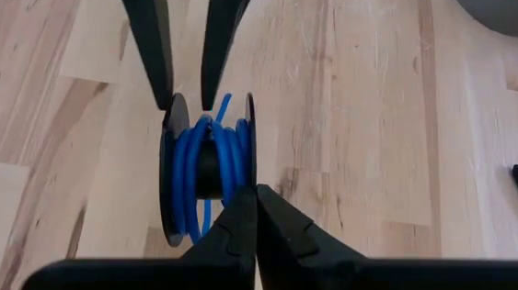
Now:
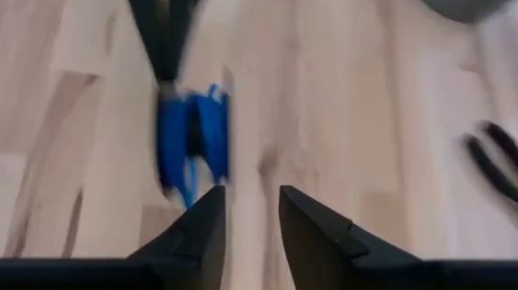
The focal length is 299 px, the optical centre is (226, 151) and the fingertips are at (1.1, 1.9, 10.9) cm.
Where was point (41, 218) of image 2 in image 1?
[40, 236]
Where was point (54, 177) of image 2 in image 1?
[56, 192]
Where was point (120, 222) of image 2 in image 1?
[122, 244]
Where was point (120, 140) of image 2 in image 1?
[128, 155]
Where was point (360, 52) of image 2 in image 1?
[393, 66]
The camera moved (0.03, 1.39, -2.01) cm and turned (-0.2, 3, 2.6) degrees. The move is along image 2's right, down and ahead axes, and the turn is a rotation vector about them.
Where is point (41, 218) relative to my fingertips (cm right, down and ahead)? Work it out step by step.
Match in image 1: (40, 236)
Lens distortion: small
With the camera's turn undone = (40, 236) rotated by (0.2, -3, -2.6) degrees = (22, 247)
Parallax in y = 247 − 218 = 29 px
Pixels from centre = 247 − 151 = 96 px
Depth = (focal length × move down − pixels from centre × move ahead) ÷ parallax = (299 × 1.39 − 96 × (-2.01)) ÷ 29 = (415.61 − (-192.96)) ÷ 29 = 608.57 ÷ 29 = 21.0 cm
Right of the camera = (x − centre x) × depth ÷ focal length = (41 − 226) × 21.0 ÷ 299 = -13.0 cm
Down from the camera = (y − centre y) × depth ÷ focal length = (218 − 151) × 21.0 ÷ 299 = 4.7 cm
Offset = (right, down, depth) − fingertips = (-13.0, 4.7, 21.0) − (1.1, 1.9, 10.9) = (-14.1, 2.8, 10.1) cm
Between the fingers? no
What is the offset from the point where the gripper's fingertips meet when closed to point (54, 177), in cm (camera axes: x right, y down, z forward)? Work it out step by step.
Match in image 1: (56, 192)
Lens distortion: small
With the camera's turn undone = (56, 192) rotated by (0.2, -3, -2.6) degrees = (37, 201)
Parallax in y = 201 − 177 = 24 px
Pixels from centre = 201 − 151 = 50 px
Depth = (focal length × move down − pixels from centre × move ahead) ÷ parallax = (299 × 1.39 − 50 × (-2.01)) ÷ 24 = (415.61 − (-100.5)) ÷ 24 = 516.11 ÷ 24 = 21.5 cm
Right of the camera = (x − centre x) × depth ÷ focal length = (54 − 226) × 21.5 ÷ 299 = -12.4 cm
Down from the camera = (y − centre y) × depth ÷ focal length = (177 − 151) × 21.5 ÷ 299 = 1.9 cm
Offset = (right, down, depth) − fingertips = (-12.4, 1.9, 21.5) − (1.1, 1.9, 10.9) = (-13.5, 0.0, 10.6) cm
Between the fingers? no
